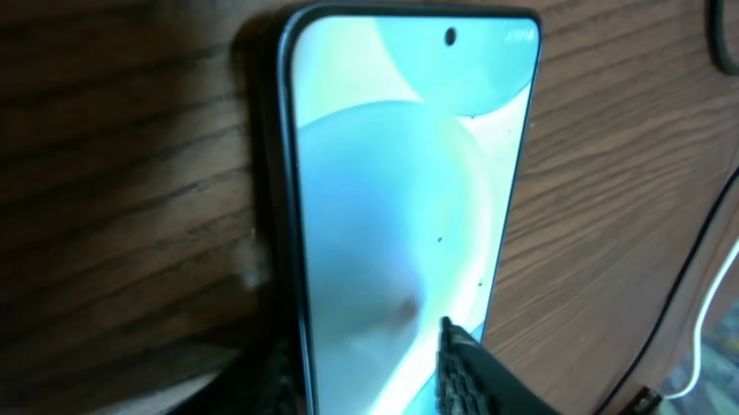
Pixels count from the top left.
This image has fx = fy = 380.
- How far does the camera sit from point <659, 259>? (in cm)
- Approximately 26.5 cm.
- How far does the camera sit from point <622, 295>? (in cm)
- Approximately 24.8 cm.
- How far does the camera sit from point <557, 310>? (in cm)
- Approximately 19.3 cm.
